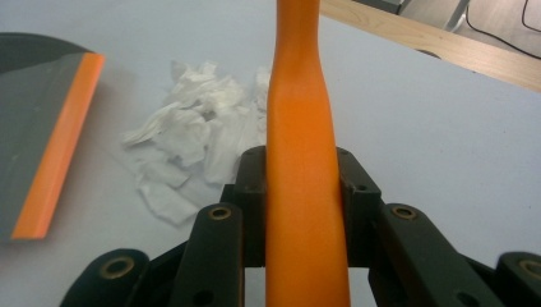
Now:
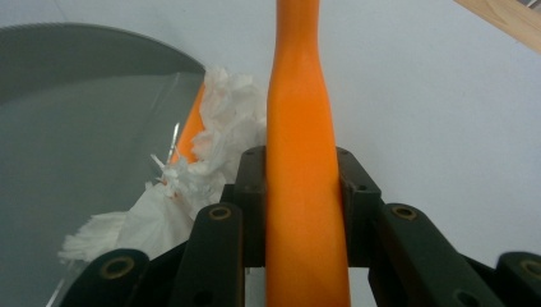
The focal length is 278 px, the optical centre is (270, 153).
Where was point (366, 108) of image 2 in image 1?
[217, 68]
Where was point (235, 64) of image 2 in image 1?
[129, 65]
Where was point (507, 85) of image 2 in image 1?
hidden
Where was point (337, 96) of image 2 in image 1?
[198, 67]
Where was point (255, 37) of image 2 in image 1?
[141, 47]
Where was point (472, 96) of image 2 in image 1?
hidden
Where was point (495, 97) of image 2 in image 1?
hidden
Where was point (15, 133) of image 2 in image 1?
out of view
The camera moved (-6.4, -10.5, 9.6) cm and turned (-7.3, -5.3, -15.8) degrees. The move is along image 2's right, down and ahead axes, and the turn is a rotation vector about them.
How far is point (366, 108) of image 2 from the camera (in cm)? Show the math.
In image 1: (217, 68)
Lens distortion: small
With the camera's turn undone = (217, 68) rotated by (7.3, 5.3, 15.8) degrees = (272, 21)
Parallax in x = 272 - 366 = -94 px
Pixels from centre = 272 - 270 = 2 px
Depth = (focal length · move right - pixels from centre · move ahead) / parallax = (278 · (-6.4) - 2 · 9.6) / (-94) = (-1779.2 - 19.2) / (-94) = -1798.4 / (-94) = 19.1 cm
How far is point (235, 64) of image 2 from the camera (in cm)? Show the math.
In image 1: (129, 65)
Lens distortion: small
With the camera's turn undone = (129, 65) rotated by (7.3, 5.3, 15.8) degrees = (187, -4)
Parallax in y = -4 - 64 = -68 px
Pixels from centre = -4 - 153 = -157 px
Depth = (focal length · move down - pixels from centre · move ahead) / parallax = (278 · (-10.5) - (-157) · 9.6) / (-68) = (-2919 - (-1507.2)) / (-68) = -1411.8 / (-68) = 20.8 cm
